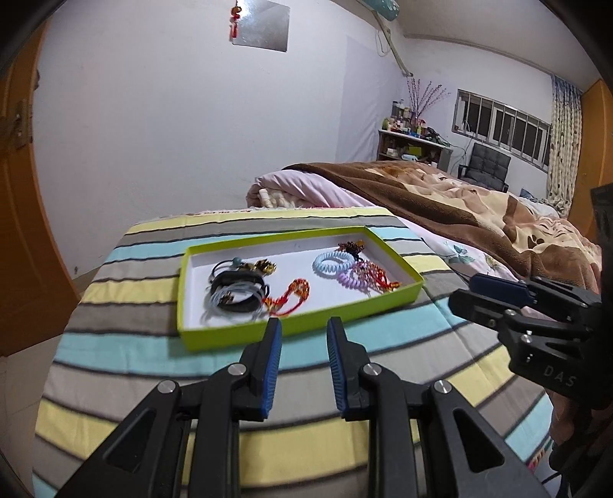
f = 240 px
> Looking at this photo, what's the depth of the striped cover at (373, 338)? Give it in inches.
9.1 inches
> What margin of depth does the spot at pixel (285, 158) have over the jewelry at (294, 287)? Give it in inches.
48.4 inches
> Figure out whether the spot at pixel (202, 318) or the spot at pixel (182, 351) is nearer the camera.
The spot at pixel (182, 351)
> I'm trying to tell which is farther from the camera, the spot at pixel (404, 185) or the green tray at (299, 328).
The spot at pixel (404, 185)
